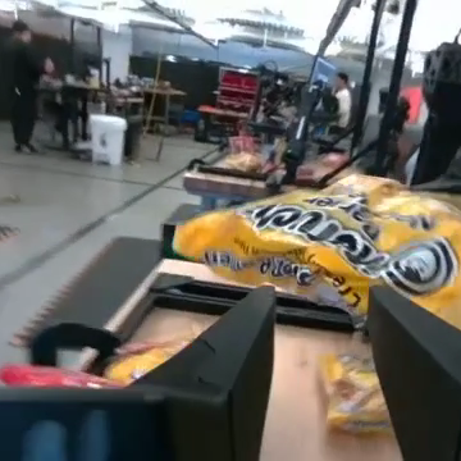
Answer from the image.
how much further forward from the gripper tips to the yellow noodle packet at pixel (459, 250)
Approximately 3.7 centimetres.
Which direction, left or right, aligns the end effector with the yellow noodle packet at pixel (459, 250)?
I'd say right.
